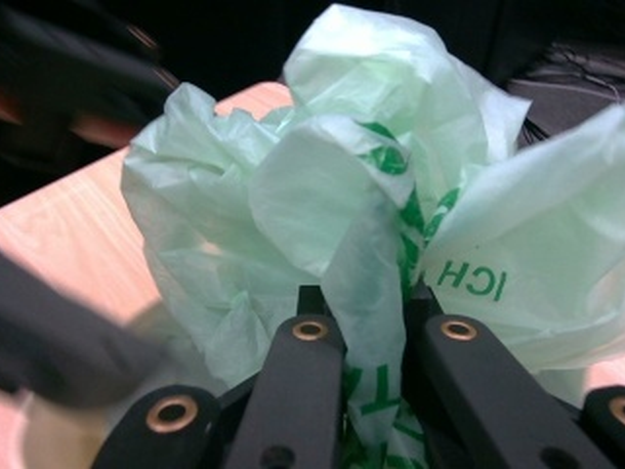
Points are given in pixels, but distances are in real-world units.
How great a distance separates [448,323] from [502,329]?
61 millimetres

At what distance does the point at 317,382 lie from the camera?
6.2 cm

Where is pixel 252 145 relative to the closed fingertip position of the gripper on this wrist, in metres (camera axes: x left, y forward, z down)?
(0.030, 0.018, -0.034)

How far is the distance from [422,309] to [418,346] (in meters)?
0.011

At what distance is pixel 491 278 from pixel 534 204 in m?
0.026

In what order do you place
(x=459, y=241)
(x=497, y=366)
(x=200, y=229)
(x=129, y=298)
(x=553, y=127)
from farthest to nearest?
(x=553, y=127)
(x=129, y=298)
(x=200, y=229)
(x=459, y=241)
(x=497, y=366)

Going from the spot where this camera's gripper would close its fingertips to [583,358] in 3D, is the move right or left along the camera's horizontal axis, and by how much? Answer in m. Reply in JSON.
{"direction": "right", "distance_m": 0.079}

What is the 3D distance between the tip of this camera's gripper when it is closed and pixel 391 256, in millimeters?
32

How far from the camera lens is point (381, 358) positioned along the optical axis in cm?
8.0

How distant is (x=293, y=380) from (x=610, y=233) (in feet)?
0.344

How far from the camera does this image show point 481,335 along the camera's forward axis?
2.80 inches

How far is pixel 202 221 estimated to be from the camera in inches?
5.89

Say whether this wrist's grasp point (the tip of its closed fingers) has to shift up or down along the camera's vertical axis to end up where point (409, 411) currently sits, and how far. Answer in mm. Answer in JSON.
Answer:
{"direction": "down", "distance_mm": 28}

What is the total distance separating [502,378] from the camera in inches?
2.39

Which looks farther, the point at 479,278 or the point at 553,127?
the point at 553,127

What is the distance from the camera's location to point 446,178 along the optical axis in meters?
0.131

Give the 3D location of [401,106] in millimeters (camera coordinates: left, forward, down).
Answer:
(-27, 126, -38)

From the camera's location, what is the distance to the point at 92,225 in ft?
1.421

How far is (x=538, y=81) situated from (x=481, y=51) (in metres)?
0.492

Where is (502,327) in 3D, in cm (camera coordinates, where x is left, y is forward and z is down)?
(-5.7, 12.5, 2.8)

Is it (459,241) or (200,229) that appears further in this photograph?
(200,229)

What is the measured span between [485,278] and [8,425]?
0.340 metres

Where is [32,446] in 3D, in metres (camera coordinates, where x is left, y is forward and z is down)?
(0.189, 0.289, 0.143)

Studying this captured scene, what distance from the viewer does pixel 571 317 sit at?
128 mm

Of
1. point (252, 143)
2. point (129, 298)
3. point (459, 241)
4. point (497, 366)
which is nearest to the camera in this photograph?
point (497, 366)

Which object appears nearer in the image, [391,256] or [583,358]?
[391,256]

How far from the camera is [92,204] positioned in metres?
0.456
